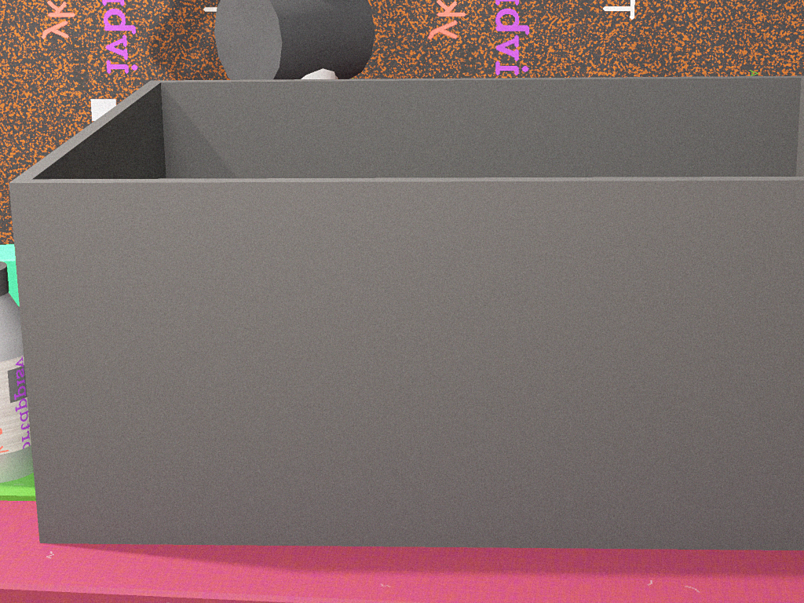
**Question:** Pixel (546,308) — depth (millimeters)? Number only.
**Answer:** 697

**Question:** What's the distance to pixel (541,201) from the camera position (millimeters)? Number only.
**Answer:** 684

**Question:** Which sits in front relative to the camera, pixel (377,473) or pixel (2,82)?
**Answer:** pixel (377,473)

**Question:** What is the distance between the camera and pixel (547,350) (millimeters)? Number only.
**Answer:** 702

